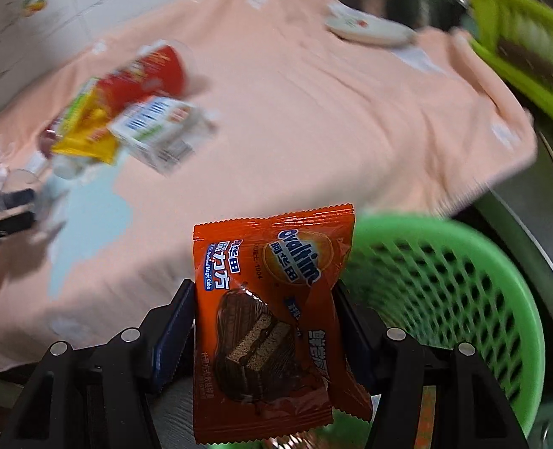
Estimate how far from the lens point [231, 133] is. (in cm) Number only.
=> 23.8
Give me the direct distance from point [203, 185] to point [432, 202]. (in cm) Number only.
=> 20.5
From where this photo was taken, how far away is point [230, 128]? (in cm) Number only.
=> 24.4
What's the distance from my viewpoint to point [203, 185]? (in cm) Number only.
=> 20.2
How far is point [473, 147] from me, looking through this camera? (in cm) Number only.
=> 17.8
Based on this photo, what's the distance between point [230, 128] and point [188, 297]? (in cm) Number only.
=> 19.4
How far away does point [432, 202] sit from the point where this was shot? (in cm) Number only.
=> 21.2
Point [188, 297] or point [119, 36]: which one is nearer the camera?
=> point [188, 297]
